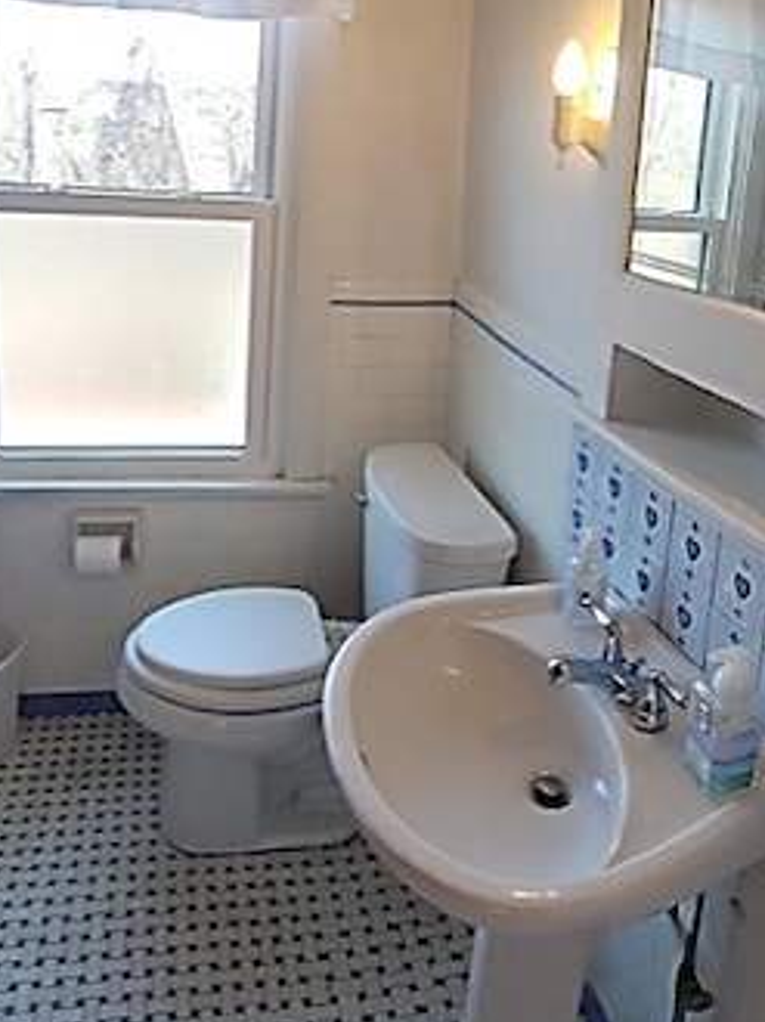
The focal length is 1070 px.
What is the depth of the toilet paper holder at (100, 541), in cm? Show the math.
Opposite edges: (70, 545), (137, 545)
True size ≈ 15.1 cm
Size in the image = 137 - 70 = 67 px
Distance from the camera = focal length * true size / size in the image = 1070 * 15.1 / 67 = 241.1 cm
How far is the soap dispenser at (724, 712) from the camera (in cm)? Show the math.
Opposite edges: (724, 647), (723, 797)
True size ≈ 17.1 cm
Size in the image = sqrt((724 - 723)^2 + (797 - 647)^2) = 150 px
Distance from the camera = focal length * true size / size in the image = 1070 * 17.1 / 150 = 122.0 cm
